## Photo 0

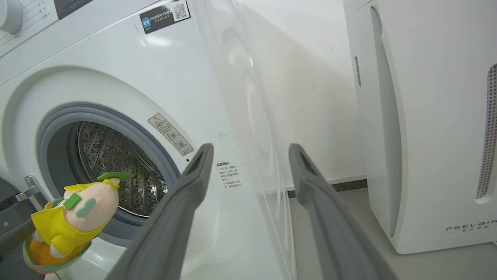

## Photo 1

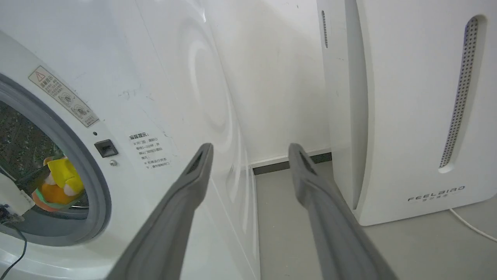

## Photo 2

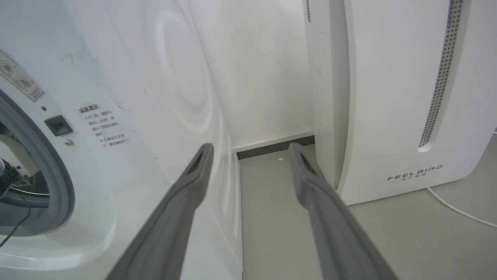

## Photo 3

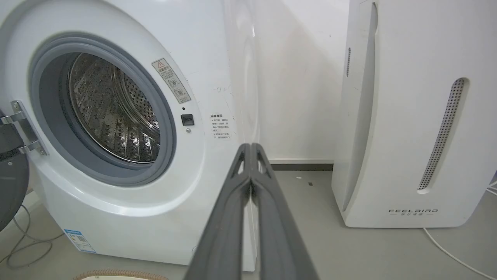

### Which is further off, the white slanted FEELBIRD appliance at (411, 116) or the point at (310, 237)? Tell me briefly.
It's the point at (310, 237).

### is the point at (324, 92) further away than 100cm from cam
No

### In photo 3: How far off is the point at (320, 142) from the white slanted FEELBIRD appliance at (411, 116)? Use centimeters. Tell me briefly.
Around 45.0cm.

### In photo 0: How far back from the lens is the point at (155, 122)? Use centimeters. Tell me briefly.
Depth: 30.9cm.

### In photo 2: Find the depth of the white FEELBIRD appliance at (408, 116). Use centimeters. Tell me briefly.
Roughly 38.0cm from the viewpoint.

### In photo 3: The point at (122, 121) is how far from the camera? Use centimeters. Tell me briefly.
The depth is 68.5cm.

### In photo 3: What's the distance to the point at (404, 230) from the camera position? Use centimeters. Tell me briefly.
Close to 62.4cm.

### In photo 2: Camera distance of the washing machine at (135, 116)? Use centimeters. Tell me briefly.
19.6cm.

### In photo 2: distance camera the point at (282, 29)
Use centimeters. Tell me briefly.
About 61.1cm.

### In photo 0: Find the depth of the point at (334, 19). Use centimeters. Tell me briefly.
Roughly 64.6cm from the viewpoint.

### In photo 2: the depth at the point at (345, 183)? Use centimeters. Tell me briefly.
49.2cm from the camera.

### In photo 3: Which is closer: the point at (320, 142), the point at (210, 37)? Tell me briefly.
Closer: the point at (210, 37)

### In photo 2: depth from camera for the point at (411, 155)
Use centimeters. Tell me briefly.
Around 44.2cm.

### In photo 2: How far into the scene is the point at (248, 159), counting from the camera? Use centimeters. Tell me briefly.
85.0cm, roughly.

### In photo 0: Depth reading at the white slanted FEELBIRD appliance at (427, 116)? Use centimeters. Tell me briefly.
About 37.3cm from the camera.

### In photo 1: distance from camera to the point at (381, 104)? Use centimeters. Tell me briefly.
Its depth is about 35.1cm.

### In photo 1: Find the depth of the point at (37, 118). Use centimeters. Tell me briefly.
I'd estimate 22.0cm.

